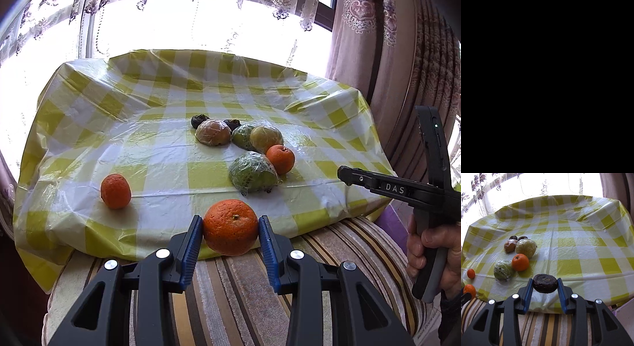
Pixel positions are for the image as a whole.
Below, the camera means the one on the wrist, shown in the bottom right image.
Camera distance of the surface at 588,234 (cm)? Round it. Around 29 centimetres
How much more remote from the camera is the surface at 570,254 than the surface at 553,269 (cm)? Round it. Around 3 centimetres
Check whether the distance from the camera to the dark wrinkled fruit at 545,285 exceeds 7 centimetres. Yes
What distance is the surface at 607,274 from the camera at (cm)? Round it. Around 15 centimetres
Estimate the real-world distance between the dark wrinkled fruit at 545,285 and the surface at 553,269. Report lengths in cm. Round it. Around 9 centimetres
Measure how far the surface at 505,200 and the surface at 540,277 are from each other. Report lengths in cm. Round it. Around 72 centimetres
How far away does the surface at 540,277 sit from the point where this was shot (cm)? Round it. Around 12 centimetres
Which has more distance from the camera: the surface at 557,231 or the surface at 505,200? The surface at 505,200
